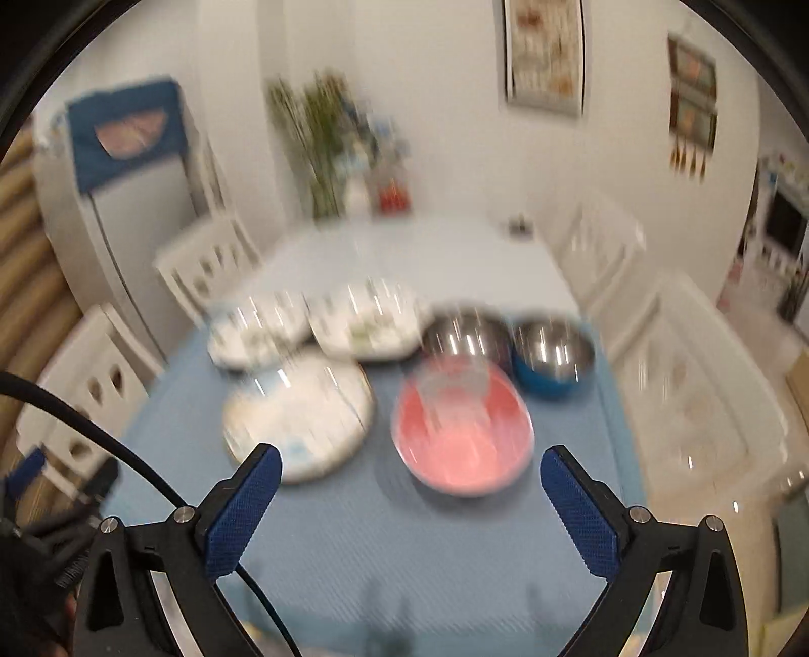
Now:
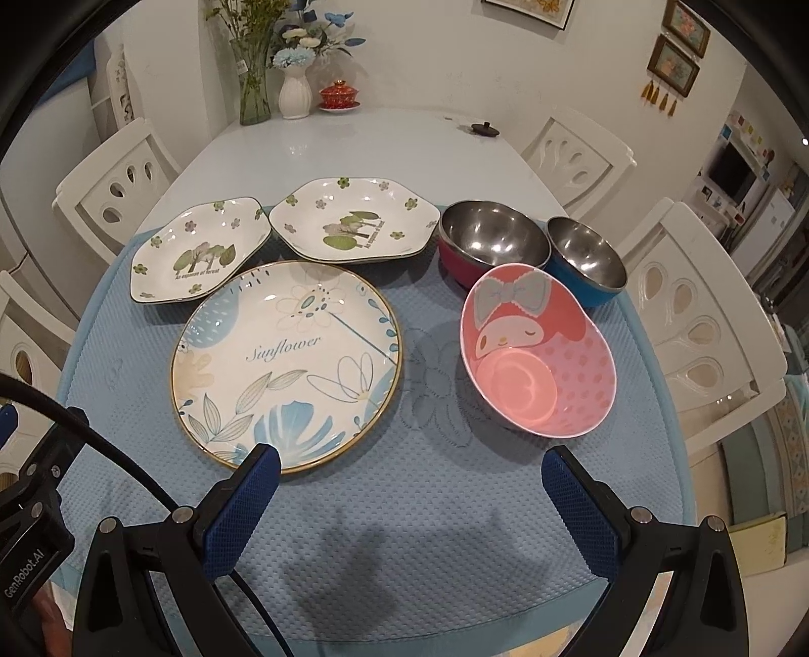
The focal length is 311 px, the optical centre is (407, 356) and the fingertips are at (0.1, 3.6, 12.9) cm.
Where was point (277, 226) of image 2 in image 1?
[313, 321]
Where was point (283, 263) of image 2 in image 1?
[313, 350]
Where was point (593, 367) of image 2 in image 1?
[516, 444]
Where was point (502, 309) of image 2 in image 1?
[452, 397]
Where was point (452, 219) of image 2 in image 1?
[439, 327]
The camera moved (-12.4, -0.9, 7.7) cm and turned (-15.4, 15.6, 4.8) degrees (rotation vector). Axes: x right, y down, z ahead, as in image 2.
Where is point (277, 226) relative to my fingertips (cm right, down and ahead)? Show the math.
In image 1: (313, 321)
Lens distortion: too large to triangulate
Depth by eye ≈ 28.2 cm
Right of the camera ≈ -13.4 cm
Down from the camera ≈ -13.5 cm
Offset = (right, down, depth) − fingertips = (-13.4, -13.5, 28.2) − (0.1, 3.6, 12.9) = (-13.5, -17.1, 15.3) cm
Would the fingertips close on that exact spot? no
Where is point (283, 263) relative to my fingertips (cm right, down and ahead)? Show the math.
In image 1: (313, 350)
Lens distortion: small
Without the rotation = (313, 350) rotated by (15.4, -15.6, -4.8) degrees = (198, 270)
Parallax in x = 198 − 283 = -85 px
Pixels from centre = 198 − 407 = -209 px
Depth = (focal length × move right − pixels from centre × move ahead) / parallax = (311 × (-12.4) − (-209) × 7.7) / (-85) = (-3856.4 − (-1609.3)) / (-85) = -2247.1 / (-85) = 26.4 cm
Right of the camera ≈ -11.6 cm
Down from the camera ≈ -8.8 cm
Offset = (right, down, depth) − fingertips = (-11.6, -8.8, 26.4) − (0.1, 3.6, 12.9) = (-11.7, -12.4, 13.5) cm
Would the fingertips close on that exact spot? no
